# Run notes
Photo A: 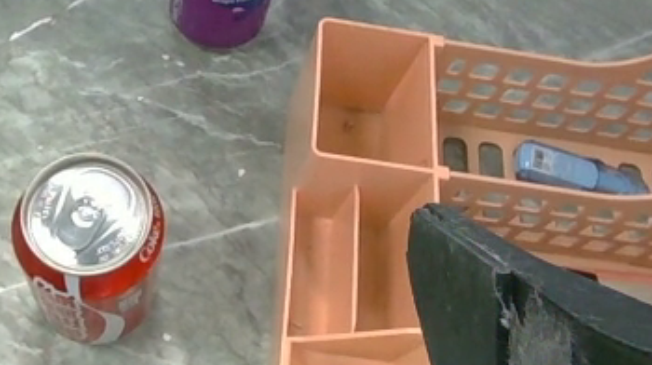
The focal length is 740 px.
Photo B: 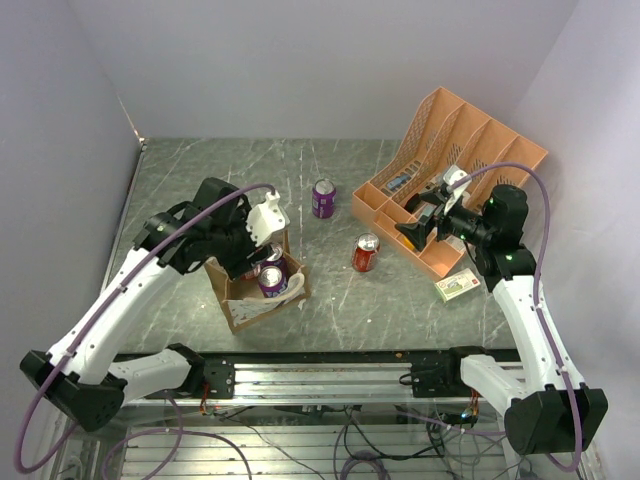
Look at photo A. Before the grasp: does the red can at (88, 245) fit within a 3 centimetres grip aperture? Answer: no
